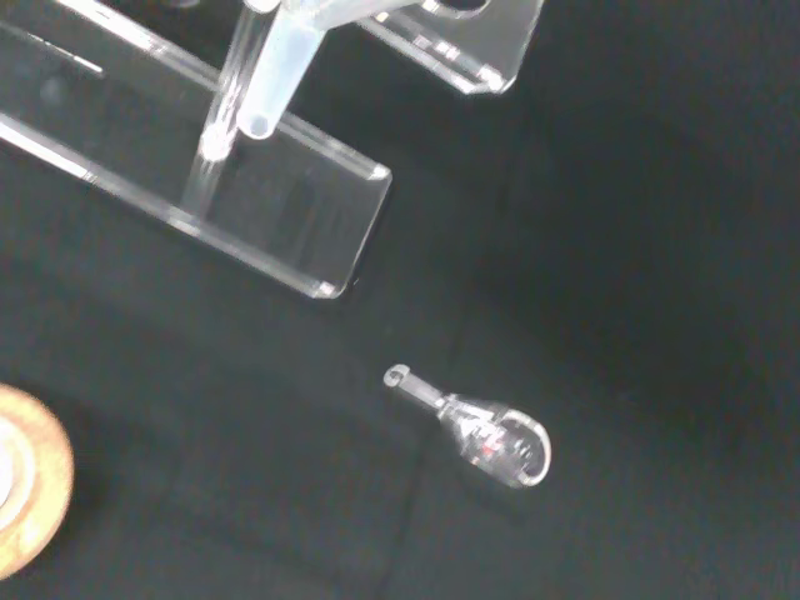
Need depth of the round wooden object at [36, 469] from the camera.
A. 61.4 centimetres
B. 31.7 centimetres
B
